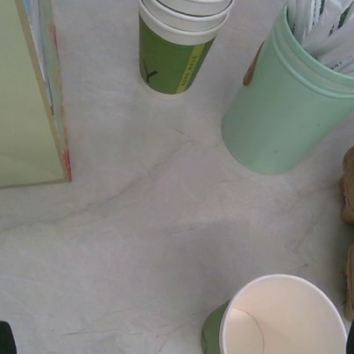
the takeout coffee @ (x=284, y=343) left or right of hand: right
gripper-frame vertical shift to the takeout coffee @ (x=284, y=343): down 163 millimeters
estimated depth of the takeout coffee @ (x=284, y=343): 297 millimeters
